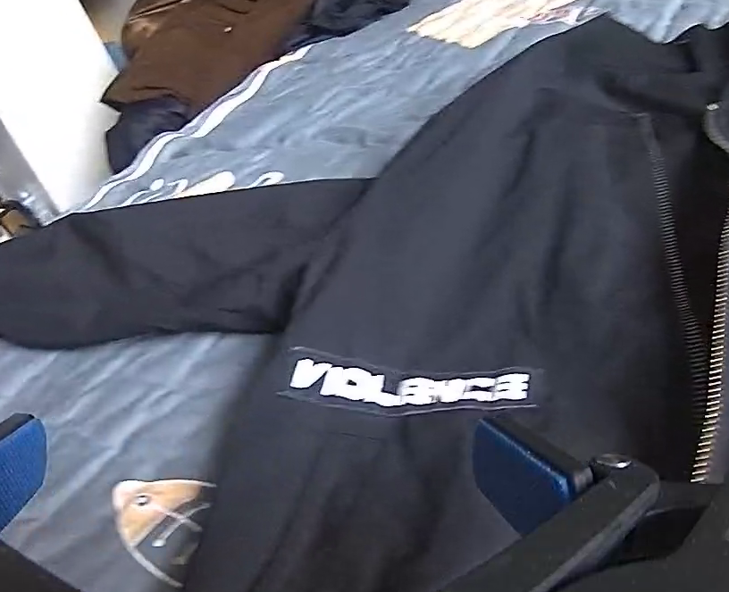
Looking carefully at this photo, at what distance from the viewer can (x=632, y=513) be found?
8.0 centimetres

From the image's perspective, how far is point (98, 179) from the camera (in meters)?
1.86

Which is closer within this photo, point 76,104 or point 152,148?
point 152,148

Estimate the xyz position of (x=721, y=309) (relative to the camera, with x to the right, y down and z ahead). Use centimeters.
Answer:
(14.4, 0.7, 24.1)

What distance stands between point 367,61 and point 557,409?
55.1 cm

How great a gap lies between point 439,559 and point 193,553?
0.11 metres

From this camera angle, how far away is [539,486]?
10.6 centimetres

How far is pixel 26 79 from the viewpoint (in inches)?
64.28

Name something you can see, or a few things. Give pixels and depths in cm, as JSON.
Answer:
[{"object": "blue-grey bed cover", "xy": [105, 421], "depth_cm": 38.0}, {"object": "brown jacket", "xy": [230, 19], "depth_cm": 111.7}, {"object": "black zip jacket", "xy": [579, 233], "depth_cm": 33.2}]

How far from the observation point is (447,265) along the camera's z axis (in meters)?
0.34

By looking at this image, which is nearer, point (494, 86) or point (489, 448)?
point (489, 448)

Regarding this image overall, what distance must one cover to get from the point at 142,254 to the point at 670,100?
0.37 m

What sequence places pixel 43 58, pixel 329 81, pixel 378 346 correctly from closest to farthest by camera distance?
pixel 378 346
pixel 329 81
pixel 43 58

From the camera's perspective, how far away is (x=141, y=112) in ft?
3.68

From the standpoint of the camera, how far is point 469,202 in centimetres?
36.3

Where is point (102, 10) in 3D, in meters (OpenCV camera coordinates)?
(-0.850, -0.956, 1.954)

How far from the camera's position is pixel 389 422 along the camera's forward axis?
293mm

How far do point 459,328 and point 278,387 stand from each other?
9.1 cm
